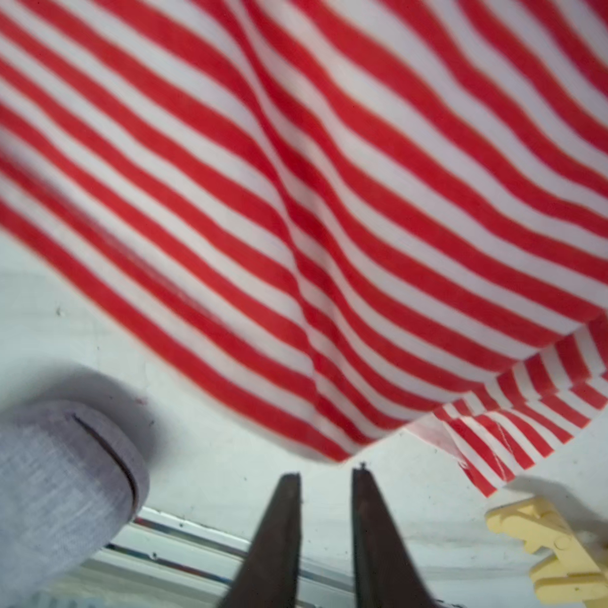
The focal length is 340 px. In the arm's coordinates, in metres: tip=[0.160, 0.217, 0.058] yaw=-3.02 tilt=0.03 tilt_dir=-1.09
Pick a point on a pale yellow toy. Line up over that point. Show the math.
Pale yellow toy: pixel (569, 553)
Spot straight below the gripper: (327, 379)
Gap right in the picture ~ 0.113 m
Gap up in the picture ~ -0.080 m
Picture right, in the arm's axes = (cos(yaw), sin(yaw)) = (cos(-3.02), sin(-3.02)) = (-0.993, -0.121)
Picture up, in the arm's axes = (-sin(yaw), cos(yaw)) = (0.121, -0.993)
Move = gap right * picture right + gap up * picture up = 0.113 * (-0.993, -0.121) + (-0.080) * (0.121, -0.993) = (-0.122, 0.066) m
Goal = tip + move = (0.160, 0.217) + (-0.122, 0.066) = (0.038, 0.283) m
Length of the move = sqrt((-0.122)**2 + 0.066**2) = 0.139 m
Already lined up (within 0.02 m)? 0.139 >= 0.02, so no
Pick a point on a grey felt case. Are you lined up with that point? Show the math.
Grey felt case: pixel (0, 489)
Spot straight below the gripper: (327, 379)
Gap right in the picture ~ -0.119 m
Gap up in the picture ~ -0.028 m
Picture right, in the arm's axes = (cos(yaw), sin(yaw)) = (cos(-3.02), sin(-3.02)) = (-0.993, -0.121)
Picture up, in the arm's axes = (-sin(yaw), cos(yaw)) = (0.121, -0.993)
Move = gap right * picture right + gap up * picture up = -0.119 * (-0.993, -0.121) + (-0.028) * (0.121, -0.993) = (0.115, 0.042) m
Goal = tip + move = (0.160, 0.217) + (0.115, 0.042) = (0.275, 0.259) m
Length of the move = sqrt(0.115**2 + 0.042**2) = 0.122 m
Lined up (within 0.02 m)? 0.122 >= 0.02, so no
